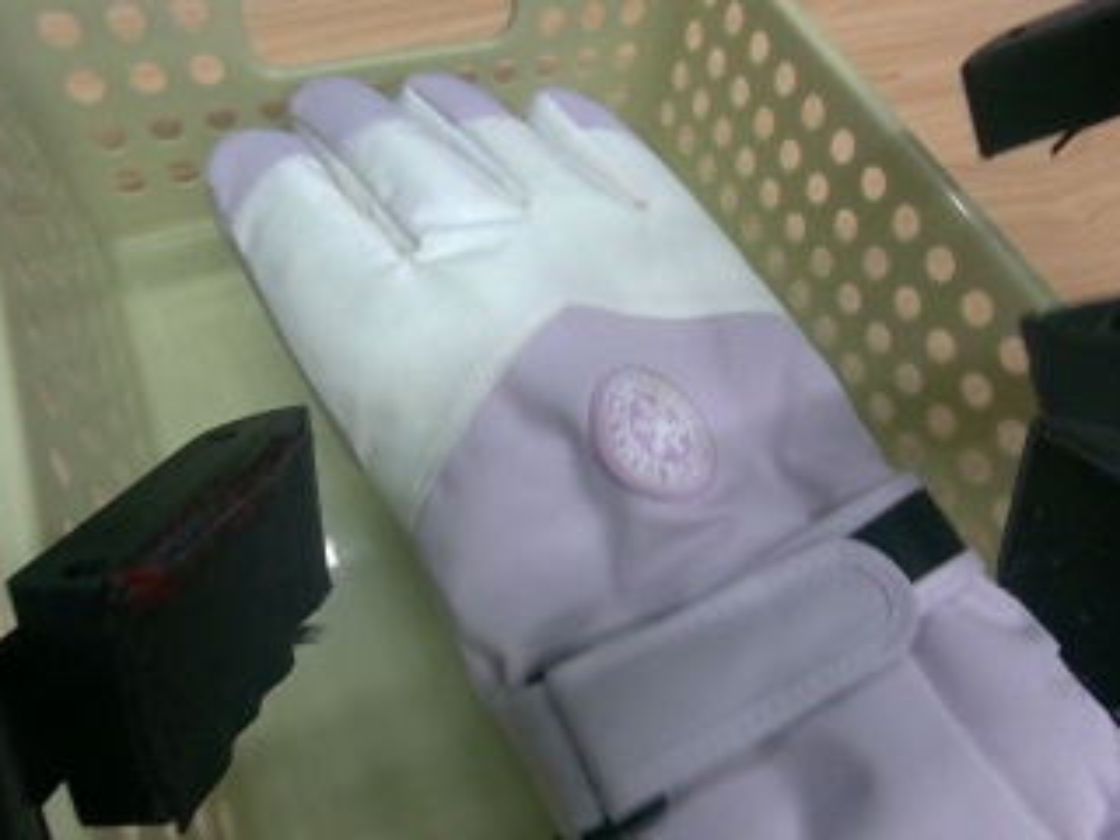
To grasp the round embossed emblem, what opening width is needed, in cm? Answer in a sentence.

To grasp the round embossed emblem, the gripper must open about 2.9 centimetres.

camera to the glove distance pls
I need it in cm. Answer in a sentence.

The glove appears at a camera distance of 13.4 centimetres.

Find the distance between the glove located at (x=764, y=673) and the round embossed emblem located at (x=649, y=435). I need it in cm. Answer in a sentence.

The distance from the glove located at (x=764, y=673) to the round embossed emblem located at (x=649, y=435) is 4.9 centimetres.

